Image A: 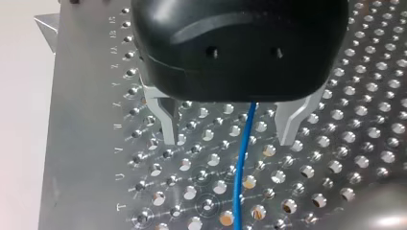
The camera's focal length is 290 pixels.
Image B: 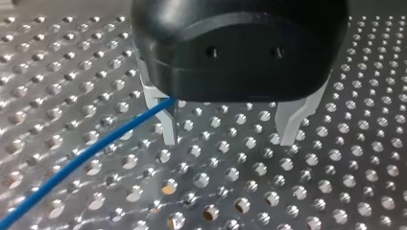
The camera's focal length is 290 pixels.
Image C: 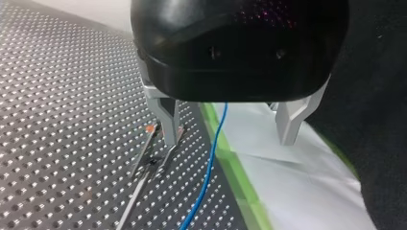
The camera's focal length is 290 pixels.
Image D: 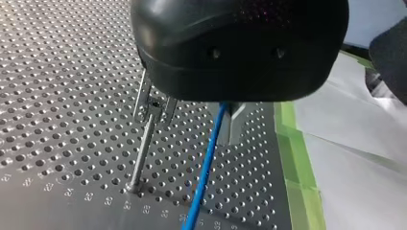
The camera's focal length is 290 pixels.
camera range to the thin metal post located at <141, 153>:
283 millimeters
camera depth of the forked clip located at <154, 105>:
242 millimeters
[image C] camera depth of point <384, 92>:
718 millimeters
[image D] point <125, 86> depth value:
435 millimeters
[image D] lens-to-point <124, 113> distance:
396 millimeters
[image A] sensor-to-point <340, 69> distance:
249 millimeters
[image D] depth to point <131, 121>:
390 millimeters
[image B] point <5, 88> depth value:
186 millimeters
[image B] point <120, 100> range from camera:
198 millimeters
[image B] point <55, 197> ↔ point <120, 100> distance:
74 millimeters
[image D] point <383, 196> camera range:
456 millimeters
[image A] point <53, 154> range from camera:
202 millimeters
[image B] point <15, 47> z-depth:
205 millimeters
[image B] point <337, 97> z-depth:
246 millimeters
